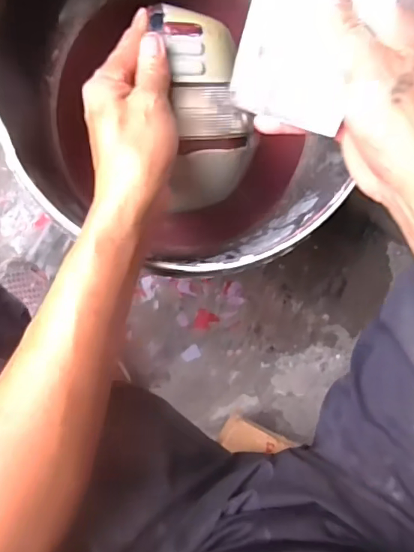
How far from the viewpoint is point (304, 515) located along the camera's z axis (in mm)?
378

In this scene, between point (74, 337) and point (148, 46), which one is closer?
point (74, 337)

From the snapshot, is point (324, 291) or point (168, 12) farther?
point (324, 291)

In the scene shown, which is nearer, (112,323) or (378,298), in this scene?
(112,323)

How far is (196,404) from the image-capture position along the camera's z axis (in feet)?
2.432

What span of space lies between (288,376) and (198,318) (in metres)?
0.172

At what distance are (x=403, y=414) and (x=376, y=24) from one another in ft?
0.966

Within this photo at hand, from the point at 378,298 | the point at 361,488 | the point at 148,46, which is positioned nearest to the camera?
the point at 148,46

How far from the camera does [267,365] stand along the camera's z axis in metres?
0.747

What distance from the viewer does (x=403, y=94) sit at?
0.277 metres

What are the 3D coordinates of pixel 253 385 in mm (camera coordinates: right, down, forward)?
(74, 175, 747)

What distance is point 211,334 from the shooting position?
2.422 ft

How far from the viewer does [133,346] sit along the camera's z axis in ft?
2.397

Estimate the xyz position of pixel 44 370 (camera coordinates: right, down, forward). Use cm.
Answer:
(-9.9, 5.8, 28.4)

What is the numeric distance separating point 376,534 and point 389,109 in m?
0.318

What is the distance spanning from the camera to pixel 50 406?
0.917 feet

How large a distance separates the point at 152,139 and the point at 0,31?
0.139 meters

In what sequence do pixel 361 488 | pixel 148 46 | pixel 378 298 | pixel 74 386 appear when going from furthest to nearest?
pixel 378 298, pixel 361 488, pixel 148 46, pixel 74 386

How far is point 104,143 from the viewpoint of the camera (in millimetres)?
316

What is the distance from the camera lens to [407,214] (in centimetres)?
30.2

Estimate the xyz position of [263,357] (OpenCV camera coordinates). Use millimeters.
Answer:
(89, 130, 746)

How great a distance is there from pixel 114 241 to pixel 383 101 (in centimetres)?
18.0

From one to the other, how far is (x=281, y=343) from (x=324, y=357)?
7.1 centimetres
